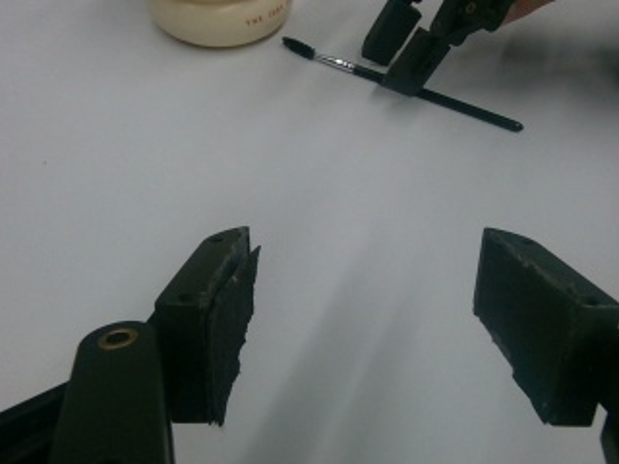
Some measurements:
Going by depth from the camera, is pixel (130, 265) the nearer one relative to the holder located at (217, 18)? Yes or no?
yes
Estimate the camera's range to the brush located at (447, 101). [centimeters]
26.2
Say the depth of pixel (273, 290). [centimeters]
19.4
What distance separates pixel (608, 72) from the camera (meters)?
0.284
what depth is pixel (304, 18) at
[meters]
0.309
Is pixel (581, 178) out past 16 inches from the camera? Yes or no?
no
